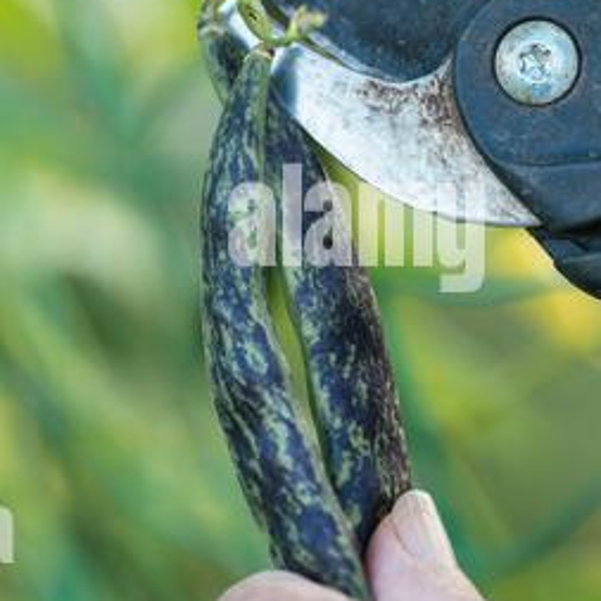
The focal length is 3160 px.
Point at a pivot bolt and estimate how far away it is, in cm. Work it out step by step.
Pixel: (538, 62)
Edge pixels: (509, 96), (564, 29)
Span in pixels = sqrt((564 - 509)^2 + (96 - 29)^2) = 87 px
Real span: about 1.3 cm
Depth = focal length * real span / span in pixels = 3160 * 1.3 / 87 = 47.2 cm
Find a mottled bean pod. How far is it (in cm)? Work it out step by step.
Pixel: (333, 338)
Edge pixels: (210, 5), (348, 590)
Span in pixels = sqrt((348 - 210)^2 + (590 - 5)^2) = 601 px
Real span: about 8.4 cm
Depth = focal length * real span / span in pixels = 3160 * 8.4 / 601 = 44.2 cm
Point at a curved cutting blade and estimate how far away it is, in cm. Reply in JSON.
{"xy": [374, 115], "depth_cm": 46.5}
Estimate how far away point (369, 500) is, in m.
0.451
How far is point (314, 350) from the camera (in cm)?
45.0
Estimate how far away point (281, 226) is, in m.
0.448
